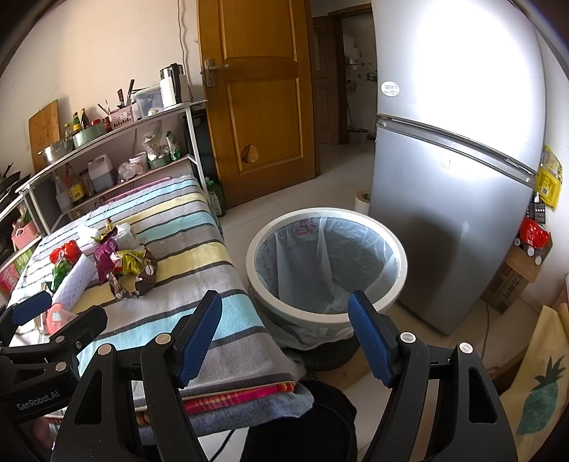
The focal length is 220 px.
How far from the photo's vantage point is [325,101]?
2.344 m

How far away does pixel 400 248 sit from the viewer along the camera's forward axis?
0.994ft

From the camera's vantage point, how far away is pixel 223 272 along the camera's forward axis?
239mm

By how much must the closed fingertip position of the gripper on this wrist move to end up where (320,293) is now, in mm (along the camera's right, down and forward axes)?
(81, 82, 334)

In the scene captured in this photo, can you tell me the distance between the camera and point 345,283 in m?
0.438

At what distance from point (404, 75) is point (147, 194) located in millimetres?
707

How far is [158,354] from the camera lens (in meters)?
0.060

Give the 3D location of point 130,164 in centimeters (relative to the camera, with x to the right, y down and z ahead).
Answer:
(-92.5, -45.3, 103.9)

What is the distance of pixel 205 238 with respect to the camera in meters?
0.296

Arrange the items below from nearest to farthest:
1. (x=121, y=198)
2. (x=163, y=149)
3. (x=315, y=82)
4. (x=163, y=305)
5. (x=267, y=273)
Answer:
1. (x=163, y=305)
2. (x=267, y=273)
3. (x=121, y=198)
4. (x=163, y=149)
5. (x=315, y=82)

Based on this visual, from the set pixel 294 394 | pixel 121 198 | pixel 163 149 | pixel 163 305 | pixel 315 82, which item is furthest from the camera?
pixel 315 82

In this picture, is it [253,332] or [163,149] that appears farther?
[163,149]

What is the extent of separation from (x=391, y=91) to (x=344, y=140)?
2521 mm

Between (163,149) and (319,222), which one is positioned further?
(163,149)

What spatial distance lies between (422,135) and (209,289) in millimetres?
550

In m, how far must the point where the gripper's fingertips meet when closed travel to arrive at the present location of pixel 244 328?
0.073

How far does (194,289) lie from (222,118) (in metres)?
1.177

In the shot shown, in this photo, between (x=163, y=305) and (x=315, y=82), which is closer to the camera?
(x=163, y=305)

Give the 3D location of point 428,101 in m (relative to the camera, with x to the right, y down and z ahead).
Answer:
(0.335, -0.317, 0.347)

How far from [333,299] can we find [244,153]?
1.111 m

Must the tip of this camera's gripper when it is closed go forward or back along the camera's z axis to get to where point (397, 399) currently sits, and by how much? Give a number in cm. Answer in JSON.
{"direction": "back", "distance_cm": 8.6}

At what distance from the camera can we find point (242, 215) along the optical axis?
1337 mm

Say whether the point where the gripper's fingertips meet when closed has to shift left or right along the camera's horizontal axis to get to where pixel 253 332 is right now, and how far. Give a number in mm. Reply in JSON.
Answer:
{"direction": "left", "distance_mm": 26}

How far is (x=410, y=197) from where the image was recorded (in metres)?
0.512

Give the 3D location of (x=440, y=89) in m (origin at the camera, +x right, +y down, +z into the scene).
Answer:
(0.351, -0.333, 0.302)

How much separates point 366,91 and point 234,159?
2644 millimetres

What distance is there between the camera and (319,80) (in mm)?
2149
